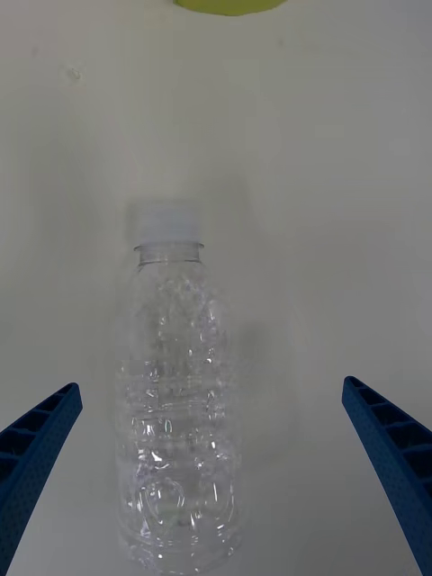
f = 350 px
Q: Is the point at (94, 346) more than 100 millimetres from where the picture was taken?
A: Yep.
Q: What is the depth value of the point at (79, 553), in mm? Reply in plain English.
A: From the viewpoint of this photo, the point at (79, 553) is 190 millimetres away.
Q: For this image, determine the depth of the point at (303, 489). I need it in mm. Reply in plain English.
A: The camera's distance to the point at (303, 489) comes out to 205 millimetres.
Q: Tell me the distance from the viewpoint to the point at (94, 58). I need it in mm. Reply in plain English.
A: From where the picture was taken, the point at (94, 58) is about 201 millimetres away.
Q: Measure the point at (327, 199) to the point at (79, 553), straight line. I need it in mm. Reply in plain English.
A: The point at (327, 199) and the point at (79, 553) sit about 244 millimetres from each other.
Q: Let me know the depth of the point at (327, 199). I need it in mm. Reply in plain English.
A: The z-distance from the camera to the point at (327, 199) is 213 millimetres.
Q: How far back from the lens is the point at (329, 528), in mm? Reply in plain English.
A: In this image, the depth of the point at (329, 528) is roughly 206 millimetres.
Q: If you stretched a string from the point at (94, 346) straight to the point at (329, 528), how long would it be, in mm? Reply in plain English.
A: The Euclidean distance from the point at (94, 346) to the point at (329, 528) measures 173 millimetres.
